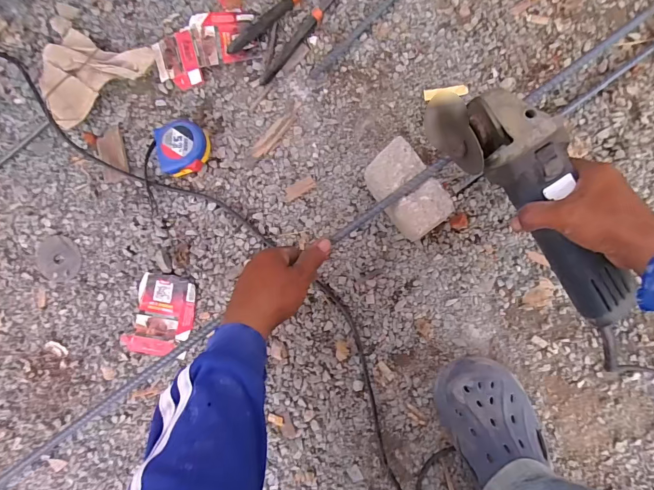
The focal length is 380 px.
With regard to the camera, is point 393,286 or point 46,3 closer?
point 393,286

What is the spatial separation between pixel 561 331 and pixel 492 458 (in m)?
0.19

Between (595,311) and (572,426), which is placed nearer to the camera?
(595,311)

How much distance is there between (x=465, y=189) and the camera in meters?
0.49

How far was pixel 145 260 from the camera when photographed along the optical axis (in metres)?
0.55

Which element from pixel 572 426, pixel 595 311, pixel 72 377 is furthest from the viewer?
pixel 72 377

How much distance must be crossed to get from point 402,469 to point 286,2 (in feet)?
2.15

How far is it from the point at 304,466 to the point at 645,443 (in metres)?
0.44

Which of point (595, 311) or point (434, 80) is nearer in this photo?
point (595, 311)

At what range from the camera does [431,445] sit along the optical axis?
495 mm

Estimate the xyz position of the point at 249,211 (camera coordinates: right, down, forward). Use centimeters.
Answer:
(-10.6, -4.7, 53.5)

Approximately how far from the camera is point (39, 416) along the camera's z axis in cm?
56.3

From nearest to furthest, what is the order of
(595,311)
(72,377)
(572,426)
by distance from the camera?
(595,311)
(572,426)
(72,377)

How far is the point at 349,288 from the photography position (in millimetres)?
517

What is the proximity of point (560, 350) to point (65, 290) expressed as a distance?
0.69m

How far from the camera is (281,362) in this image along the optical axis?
523 millimetres

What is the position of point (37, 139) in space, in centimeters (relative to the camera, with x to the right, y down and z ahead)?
(-42.1, -15.4, 57.9)

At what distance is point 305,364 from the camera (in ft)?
1.72

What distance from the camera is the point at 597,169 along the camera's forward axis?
0.34 m

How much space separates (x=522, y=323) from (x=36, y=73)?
0.77m

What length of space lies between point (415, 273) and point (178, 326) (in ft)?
1.10

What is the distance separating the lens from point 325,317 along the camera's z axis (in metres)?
0.52

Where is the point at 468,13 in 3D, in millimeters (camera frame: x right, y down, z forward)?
(194, -316, 505)
